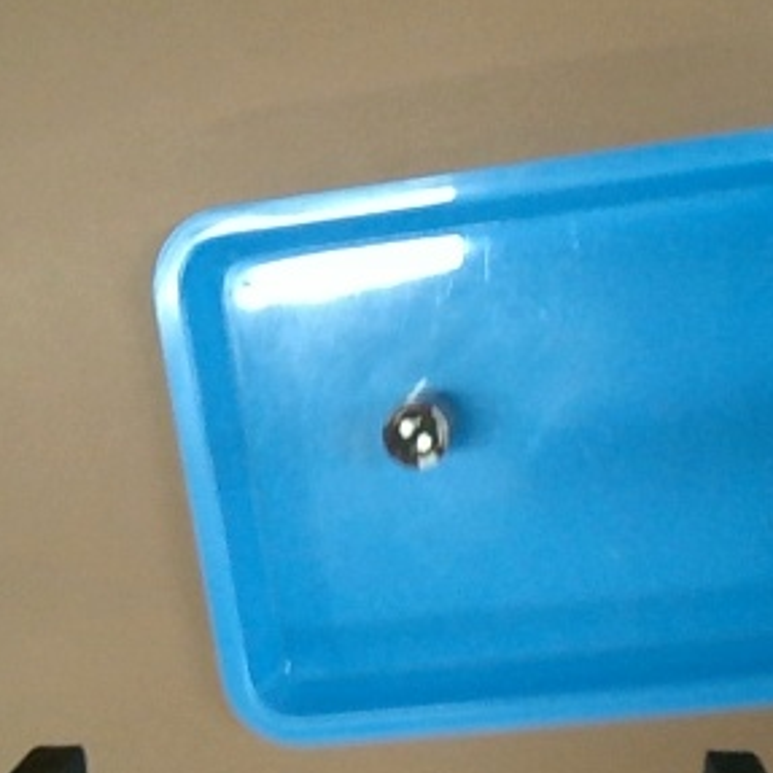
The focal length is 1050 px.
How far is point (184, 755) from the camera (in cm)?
54.9
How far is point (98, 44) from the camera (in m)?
0.497
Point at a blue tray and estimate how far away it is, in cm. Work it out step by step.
Pixel: (653, 523)
Edges: (511, 169), (570, 720)
Size in pixels = √((570 − 511)² + (720 − 169)²) = 554 px
Real size ≈ 26.1 cm
Depth = focal length × real size ÷ size in pixels = 1050 × 26.1 ÷ 554 = 49.5 cm
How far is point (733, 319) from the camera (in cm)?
49.3
